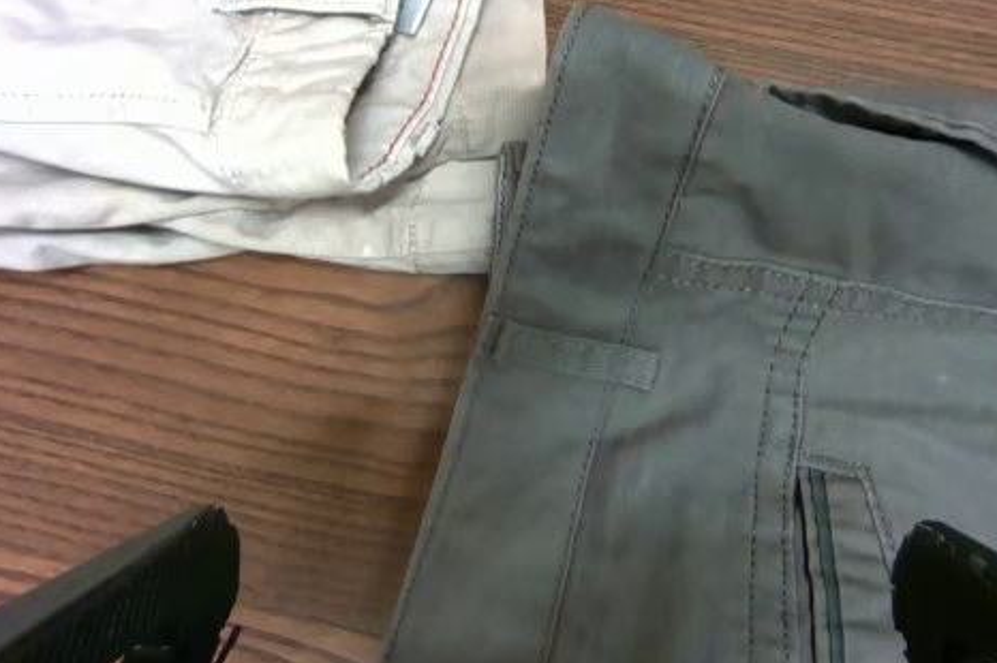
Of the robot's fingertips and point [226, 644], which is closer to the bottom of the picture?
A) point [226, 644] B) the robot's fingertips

A) point [226, 644]

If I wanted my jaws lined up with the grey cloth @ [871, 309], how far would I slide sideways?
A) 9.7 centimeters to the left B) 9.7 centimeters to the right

B) 9.7 centimeters to the right

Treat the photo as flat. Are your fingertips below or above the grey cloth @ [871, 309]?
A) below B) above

A) below

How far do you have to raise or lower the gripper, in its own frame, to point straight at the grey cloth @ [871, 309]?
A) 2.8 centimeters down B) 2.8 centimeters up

A) 2.8 centimeters down

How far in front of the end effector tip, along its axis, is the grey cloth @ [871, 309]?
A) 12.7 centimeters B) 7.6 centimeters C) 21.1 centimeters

A) 12.7 centimeters

